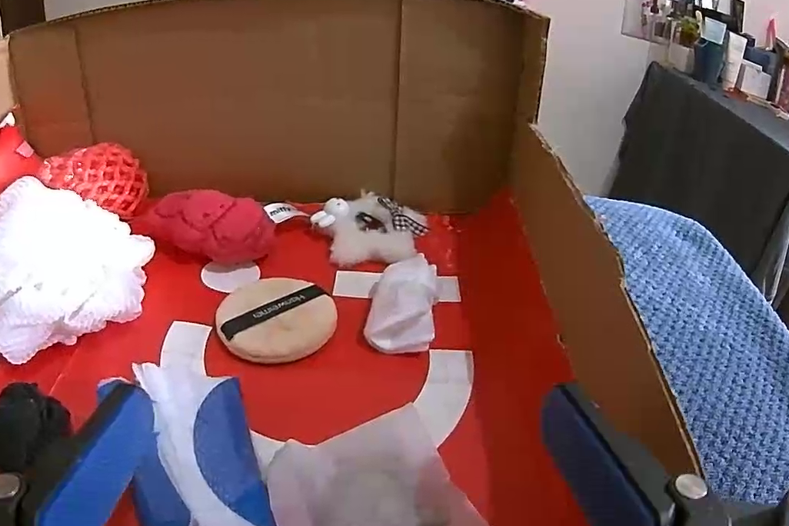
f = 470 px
**Question:** Set the gripper width for the red fuzzy plush at [213, 226]: how wide is it? No need to be exact. Reply in plain English.
**Answer:** The red fuzzy plush at [213, 226] has a width of 4 centimeters.

**Question:** At what distance from the camera does the blue knitted blanket at [691, 295] appear? No need to be exact. Reply in plain English.
**Answer:** In this image, the depth of the blue knitted blanket at [691, 295] is roughly 23 centimeters.

